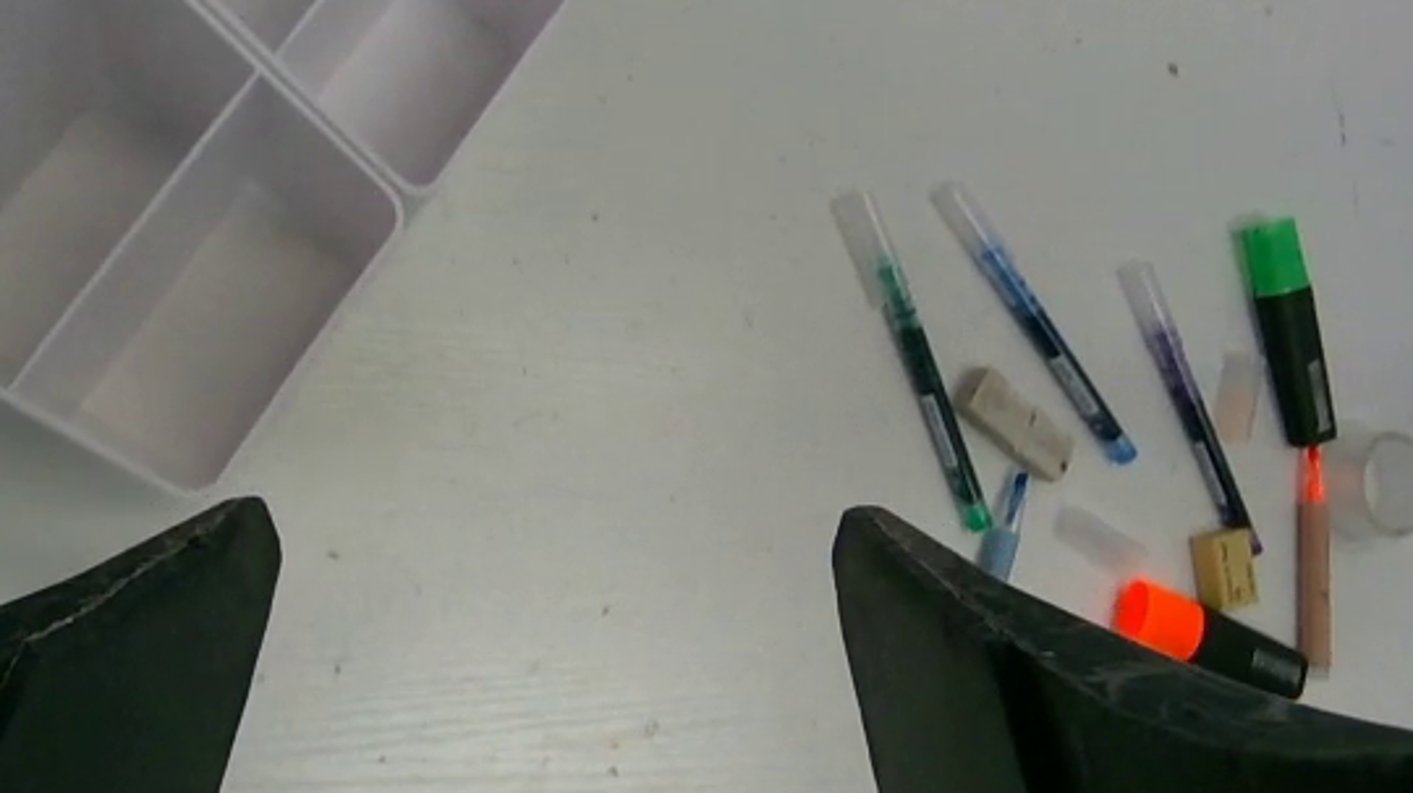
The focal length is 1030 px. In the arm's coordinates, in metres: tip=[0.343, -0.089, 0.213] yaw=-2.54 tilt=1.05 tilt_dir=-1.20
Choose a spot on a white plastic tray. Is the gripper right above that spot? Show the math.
White plastic tray: pixel (116, 98)
Going straight down, the gripper lands at: (352, 526)
Gap right in the picture ≈ -0.076 m
Gap up in the picture ≈ 0.128 m
Picture right, in the arm's axes = (cos(yaw), sin(yaw)) = (cos(-2.54), sin(-2.54)) = (-0.824, -0.566)
Picture up, in the arm's axes = (-sin(yaw), cos(yaw)) = (0.566, -0.824)
Move = gap right · picture right + gap up · picture up = -0.076 · (-0.824, -0.566) + 0.128 · (0.566, -0.824) = (0.135, -0.062) m
New position = tip + move = (0.343, -0.089) + (0.135, -0.062) = (0.478, -0.151) m
Distance to move = √(0.135² + (-0.062)²) = 0.149 m
Lined up (within 0.02 m)? 0.149 ≥ 0.02, so no
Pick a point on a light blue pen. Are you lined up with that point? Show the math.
Light blue pen: pixel (953, 202)
Going straight down, the gripper lands at: (352, 526)
Gap right in the picture ≈ 0.232 m
Gap up in the picture ≈ 0.129 m
Picture right, in the arm's axes = (cos(yaw), sin(yaw)) = (cos(-2.54), sin(-2.54)) = (-0.824, -0.566)
Picture up, in the arm's axes = (-sin(yaw), cos(yaw)) = (0.566, -0.824)
Move = gap right · picture right + gap up · picture up = 0.232 · (-0.824, -0.566) + 0.129 · (0.566, -0.824) = (-0.118, -0.238) m
New position = tip + move = (0.343, -0.089) + (-0.118, -0.238) = (0.225, -0.327) m
Distance to move = √((-0.118)² + (-0.238)²) = 0.266 m
Lined up (within 0.02 m)? 0.266 ≥ 0.02, so no
